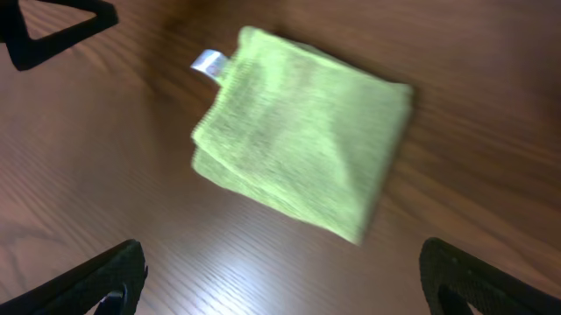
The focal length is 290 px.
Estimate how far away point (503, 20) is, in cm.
22.7
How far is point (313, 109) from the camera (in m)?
0.219
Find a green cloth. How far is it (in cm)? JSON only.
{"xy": [299, 129], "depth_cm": 22.3}
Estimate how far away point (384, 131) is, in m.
0.199
